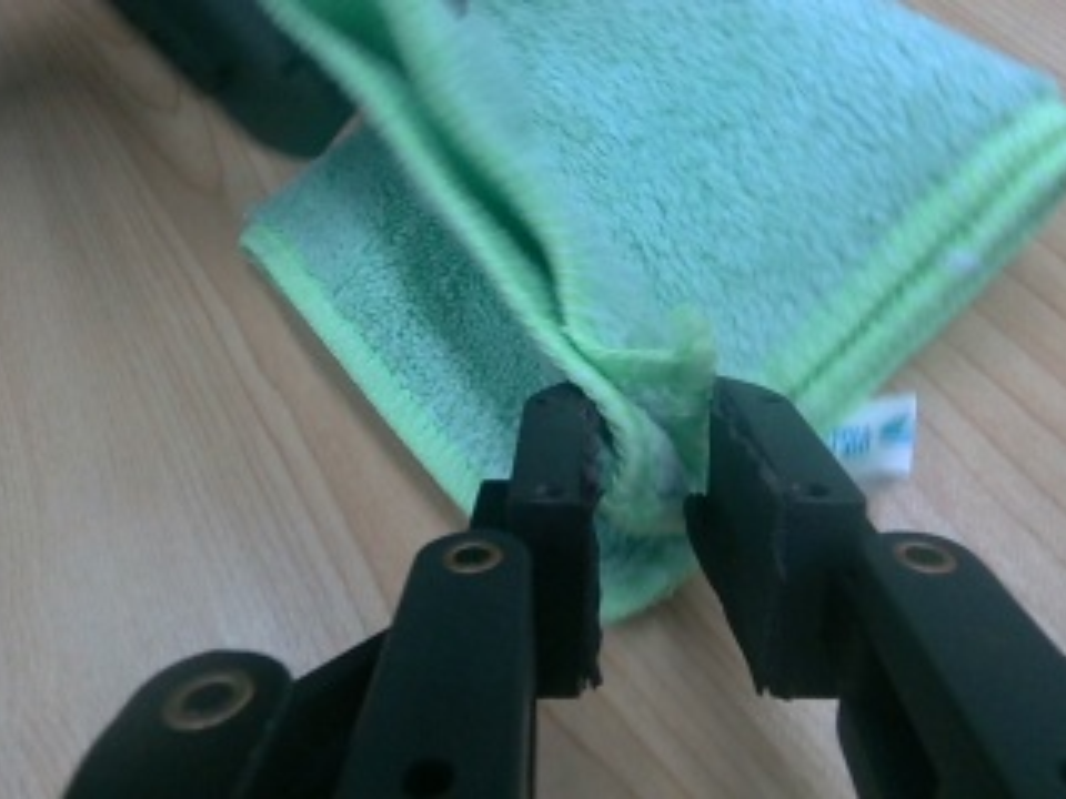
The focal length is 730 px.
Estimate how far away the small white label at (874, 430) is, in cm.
12.3
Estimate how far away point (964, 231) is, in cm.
12.5
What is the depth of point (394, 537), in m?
0.136
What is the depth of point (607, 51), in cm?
16.2
